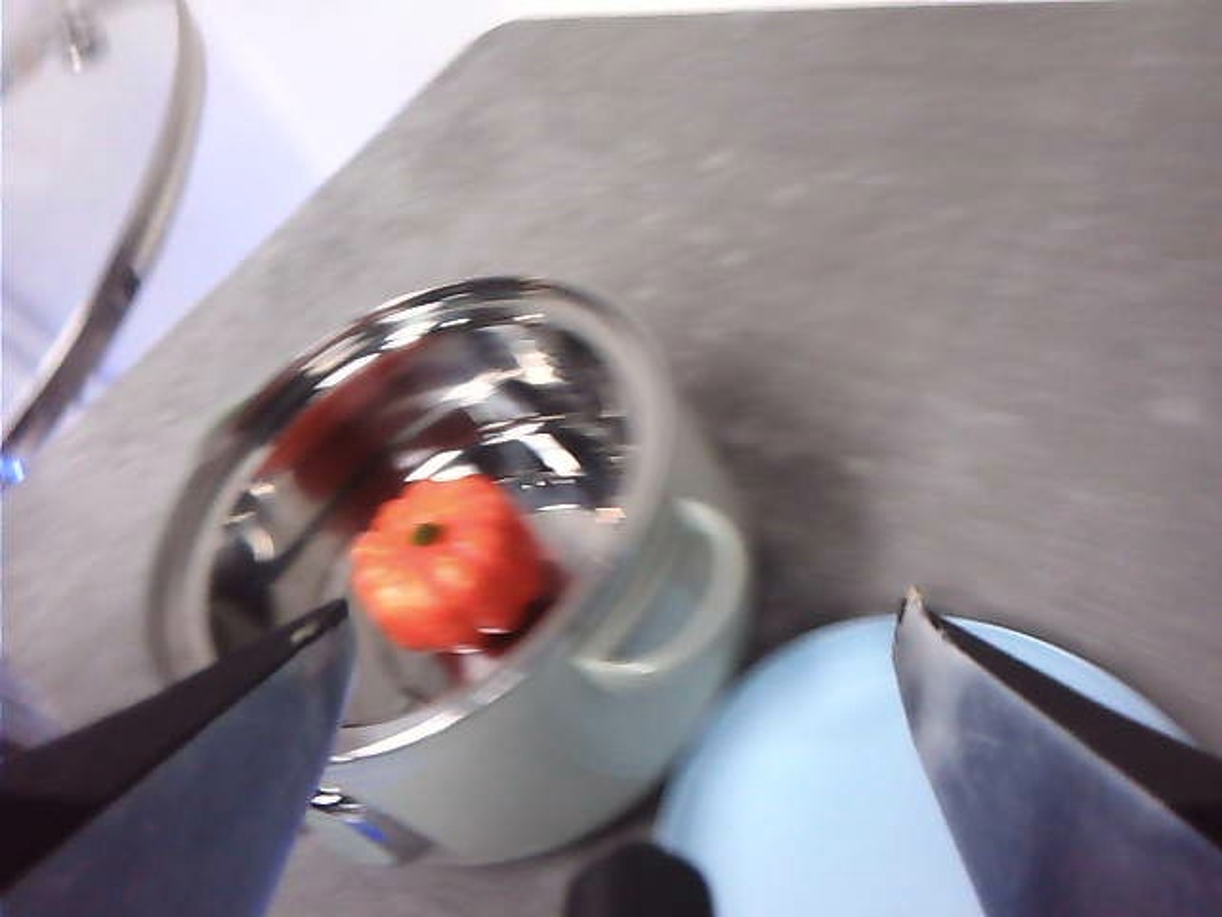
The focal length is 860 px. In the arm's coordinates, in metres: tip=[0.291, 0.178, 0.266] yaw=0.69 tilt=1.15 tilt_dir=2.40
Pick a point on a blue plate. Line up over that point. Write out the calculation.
Blue plate: at (821, 805)
Spot straight below the gripper: below the picture
Gap right in the picture ≈ 0.006 m
Gap up in the picture ≈ 0.064 m
Picture right, in the arm's axes = (cos(yaw), sin(yaw)) = (cos(0.69), sin(0.69)) = (0.771, 0.637)
Picture up, in the arm's axes = (-sin(yaw), cos(yaw)) = (-0.637, 0.771)
Move = gap right * picture right + gap up * picture up = 0.006 * (0.771, 0.637) + 0.064 * (-0.637, 0.771) = (-0.036, 0.053) m
Target = tip + move = (0.291, 0.178) + (-0.036, 0.053) = (0.255, 0.231) m
Distance to move = sqrt((-0.036)^2 + 0.053^2) = 0.064 m
Lined up before the move (within 0.02 m)? 0.064 >= 0.02, so no
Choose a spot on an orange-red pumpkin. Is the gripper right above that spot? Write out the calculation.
Orange-red pumpkin: at (449, 558)
Spot straight below the gripper: below the picture
Gap right in the picture ≈ -0.121 m
Gap up in the picture ≈ 0.141 m
Picture right, in the arm's axes = (cos(yaw), sin(yaw)) = (cos(0.69), sin(0.69)) = (0.771, 0.637)
Picture up, in the arm's axes = (-sin(yaw), cos(yaw)) = (-0.637, 0.771)
Move = gap right * picture right + gap up * picture up = -0.121 * (0.771, 0.637) + 0.141 * (-0.637, 0.771) = (-0.183, 0.032) m
Target = tip + move = (0.291, 0.178) + (-0.183, 0.032) = (0.108, 0.210) m
Distance to move = sqrt((-0.183)^2 + 0.032^2) = 0.186 m
Lined up (within 0.02 m)? 0.186 >= 0.02, so no
